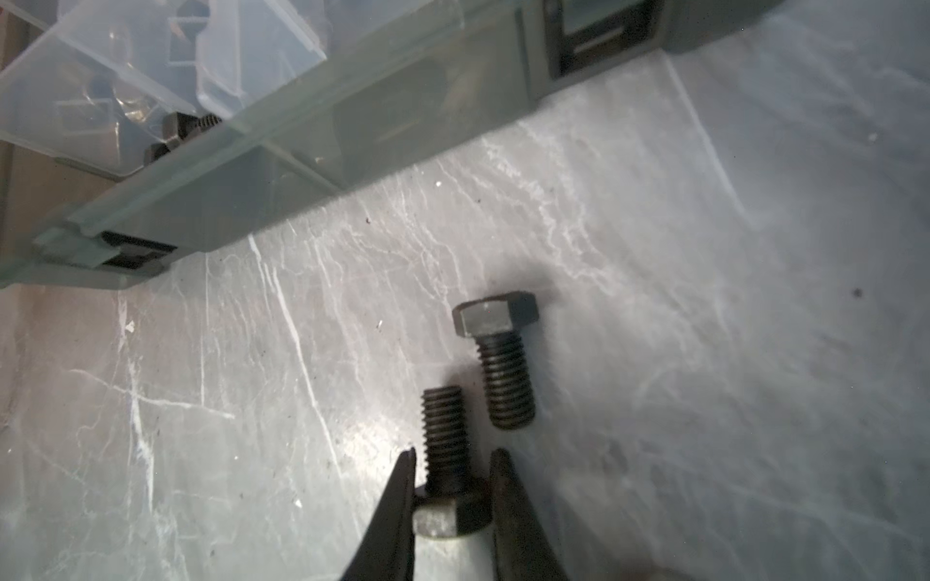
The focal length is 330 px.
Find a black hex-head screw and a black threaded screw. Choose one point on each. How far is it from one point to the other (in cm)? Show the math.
Black hex-head screw: pixel (508, 388), depth: about 8.7 cm
Black threaded screw: pixel (443, 408), depth: about 9.4 cm
Gap in the image plane: about 1.9 cm
Depth gap = 9.4 - 8.7 = 0.7 cm
Total distance = sqrt(gap in the image plane^2 + depth gap^2) = sqrt(1.9^2 + 0.7^2) = 2.0 cm
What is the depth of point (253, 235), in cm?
14.8
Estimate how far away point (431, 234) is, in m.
0.117
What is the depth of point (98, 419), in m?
0.171
